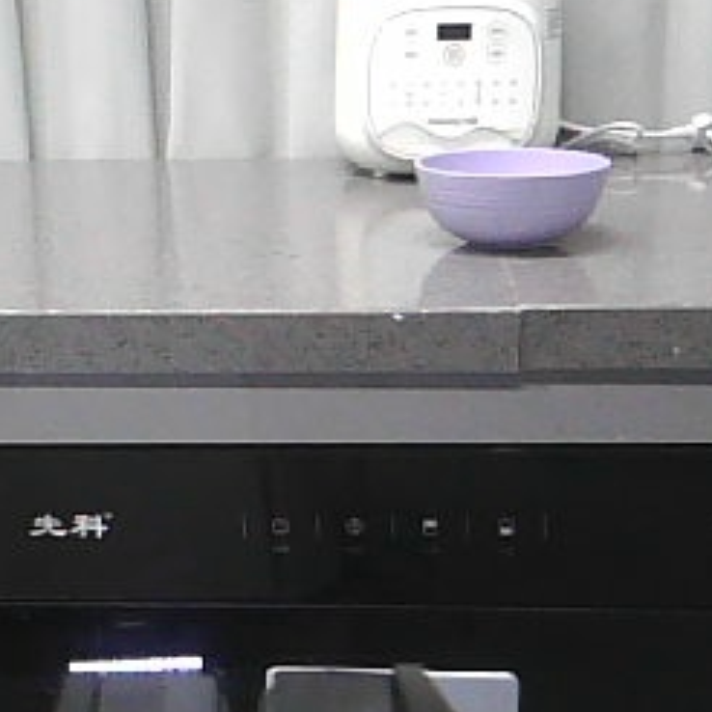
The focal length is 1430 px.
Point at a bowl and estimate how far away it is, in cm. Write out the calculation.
Pixel: (522, 195)
Edges: (426, 198), (597, 198)
Size in pixels = 597 − 426 = 171 px
Physical size ≈ 11.3 cm
Depth = focal length × physical size ÷ size in pixels = 1430 × 11.3 ÷ 171 = 94.5 cm
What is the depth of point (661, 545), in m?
0.895
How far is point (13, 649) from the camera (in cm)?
94.6
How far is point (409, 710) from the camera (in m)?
0.105
